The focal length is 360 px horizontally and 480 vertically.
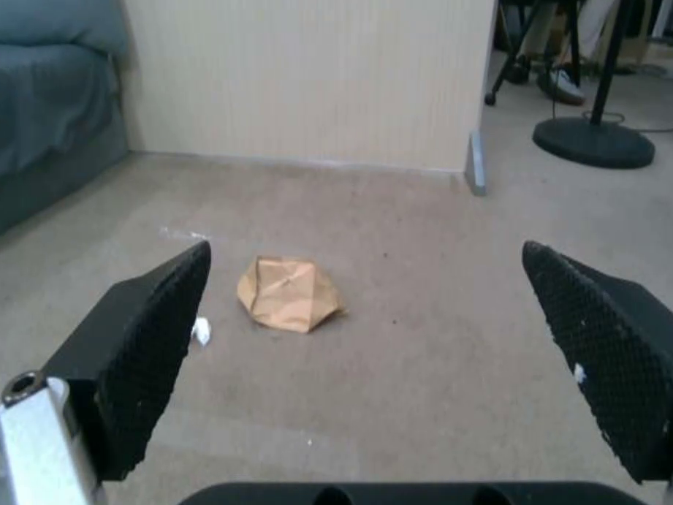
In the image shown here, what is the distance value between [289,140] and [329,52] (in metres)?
0.264

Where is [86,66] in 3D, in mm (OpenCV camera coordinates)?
(-774, -433, 1100)

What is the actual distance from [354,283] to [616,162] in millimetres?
1044

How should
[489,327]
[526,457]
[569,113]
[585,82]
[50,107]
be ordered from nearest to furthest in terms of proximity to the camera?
[526,457], [489,327], [50,107], [569,113], [585,82]

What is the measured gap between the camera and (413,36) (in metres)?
1.024

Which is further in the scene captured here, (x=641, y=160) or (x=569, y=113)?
(x=569, y=113)

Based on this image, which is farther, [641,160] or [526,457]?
[641,160]

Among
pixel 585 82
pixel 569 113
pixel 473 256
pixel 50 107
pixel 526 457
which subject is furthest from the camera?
pixel 585 82

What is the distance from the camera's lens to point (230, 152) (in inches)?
51.42

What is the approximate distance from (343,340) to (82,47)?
1.126 metres

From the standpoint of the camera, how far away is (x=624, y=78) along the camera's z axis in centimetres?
231.3

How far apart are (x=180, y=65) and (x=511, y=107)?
1.515m

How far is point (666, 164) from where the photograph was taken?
47.38 inches

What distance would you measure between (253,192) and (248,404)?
25.21 inches

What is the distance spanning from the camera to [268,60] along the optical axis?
113.8 cm

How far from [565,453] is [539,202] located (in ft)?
2.180

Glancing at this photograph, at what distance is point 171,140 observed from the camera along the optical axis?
1.333 meters

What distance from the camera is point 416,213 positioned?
932 millimetres

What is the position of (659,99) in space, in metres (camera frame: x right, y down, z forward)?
(1.710, -0.608, 1.893)

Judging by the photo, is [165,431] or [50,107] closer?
[165,431]

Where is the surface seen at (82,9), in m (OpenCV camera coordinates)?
(-0.773, -0.555, 1.079)

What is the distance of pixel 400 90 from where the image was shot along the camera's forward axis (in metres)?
1.093

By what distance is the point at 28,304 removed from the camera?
0.728 metres
